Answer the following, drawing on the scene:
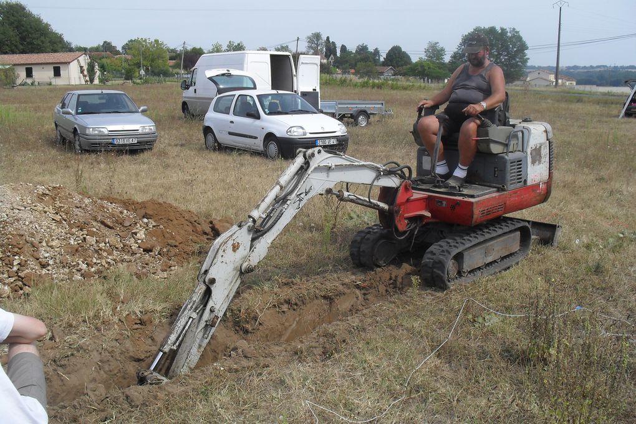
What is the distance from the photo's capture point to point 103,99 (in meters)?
15.6

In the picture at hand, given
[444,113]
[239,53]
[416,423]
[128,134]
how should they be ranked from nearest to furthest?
[416,423]
[444,113]
[128,134]
[239,53]

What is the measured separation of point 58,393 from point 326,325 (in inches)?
92.4

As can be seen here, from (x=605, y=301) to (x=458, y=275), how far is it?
150cm

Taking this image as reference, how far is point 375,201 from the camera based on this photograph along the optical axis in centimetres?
591

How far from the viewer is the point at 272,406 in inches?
162

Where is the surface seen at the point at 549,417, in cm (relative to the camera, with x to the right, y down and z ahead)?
(156, 138, 388)

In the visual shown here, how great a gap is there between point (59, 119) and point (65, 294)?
454 inches

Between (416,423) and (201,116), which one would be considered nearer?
(416,423)

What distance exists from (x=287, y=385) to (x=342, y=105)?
17848 millimetres

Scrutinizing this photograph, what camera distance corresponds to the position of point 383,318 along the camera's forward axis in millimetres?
5559

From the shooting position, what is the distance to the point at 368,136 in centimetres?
1850

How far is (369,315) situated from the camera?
568 centimetres

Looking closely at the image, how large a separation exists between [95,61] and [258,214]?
83729 mm

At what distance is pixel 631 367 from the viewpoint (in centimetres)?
462

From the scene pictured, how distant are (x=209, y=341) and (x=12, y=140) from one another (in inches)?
529

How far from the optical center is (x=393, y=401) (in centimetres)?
419

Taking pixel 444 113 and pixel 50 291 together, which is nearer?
pixel 50 291

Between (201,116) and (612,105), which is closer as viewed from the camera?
(201,116)

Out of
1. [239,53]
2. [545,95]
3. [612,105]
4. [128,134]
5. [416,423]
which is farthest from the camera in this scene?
[545,95]

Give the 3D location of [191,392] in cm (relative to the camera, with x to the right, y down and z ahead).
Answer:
(-93, 133, 426)

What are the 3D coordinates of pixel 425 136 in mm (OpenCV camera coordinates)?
(1244, -869, 6691)

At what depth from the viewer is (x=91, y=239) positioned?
6.69 meters
